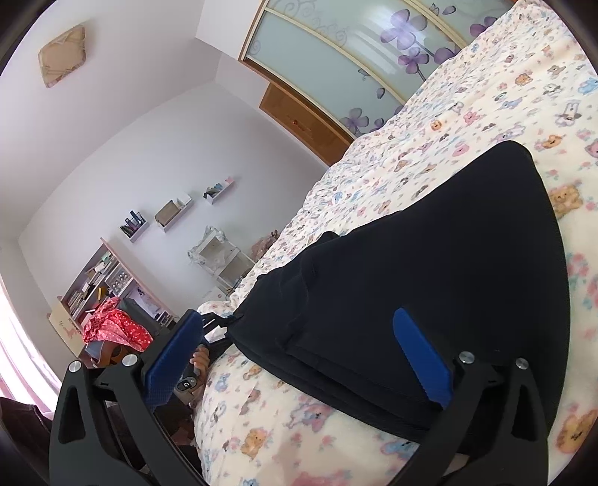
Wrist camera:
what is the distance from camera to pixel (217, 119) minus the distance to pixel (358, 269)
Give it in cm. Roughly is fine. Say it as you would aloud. Two hundred seventy-four centimetres
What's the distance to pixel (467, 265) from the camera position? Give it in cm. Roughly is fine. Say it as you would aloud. Twelve centimetres
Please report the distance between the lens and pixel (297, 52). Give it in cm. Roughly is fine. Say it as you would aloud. One hundred seventy-nine centimetres
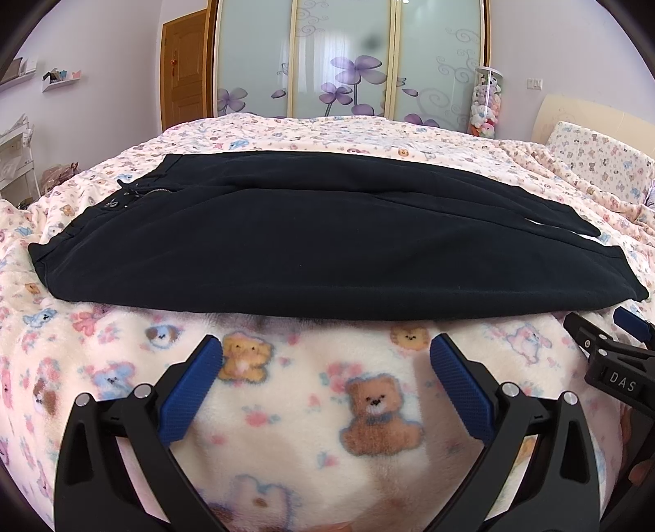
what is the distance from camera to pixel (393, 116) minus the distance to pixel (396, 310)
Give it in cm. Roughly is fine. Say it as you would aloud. One hundred seventy-four centimetres
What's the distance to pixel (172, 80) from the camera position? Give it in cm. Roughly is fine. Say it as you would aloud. Two hundred four centimetres
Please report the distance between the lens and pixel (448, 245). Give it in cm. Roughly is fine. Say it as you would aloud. Twenty centimetres
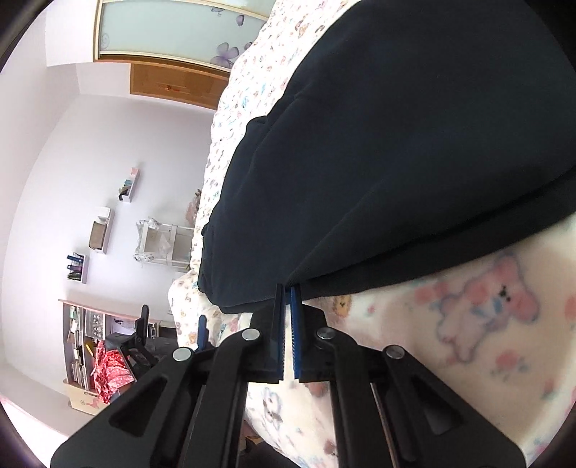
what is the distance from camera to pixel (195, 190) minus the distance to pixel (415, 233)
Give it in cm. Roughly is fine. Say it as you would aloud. Two hundred forty-eight centimetres
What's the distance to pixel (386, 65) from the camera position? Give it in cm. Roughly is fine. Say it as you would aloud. Nine centimetres
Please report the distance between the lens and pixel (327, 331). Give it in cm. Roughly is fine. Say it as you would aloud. Eight centimetres
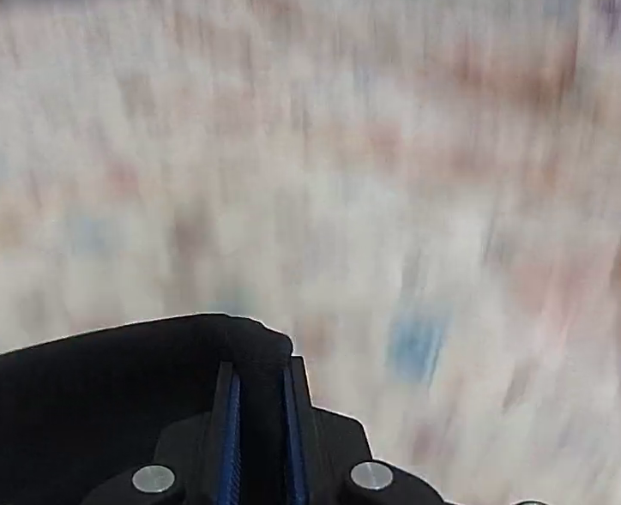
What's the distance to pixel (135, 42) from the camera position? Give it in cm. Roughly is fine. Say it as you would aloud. Seventy-six centimetres
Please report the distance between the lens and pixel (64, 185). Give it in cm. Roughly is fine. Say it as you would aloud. Forty centimetres
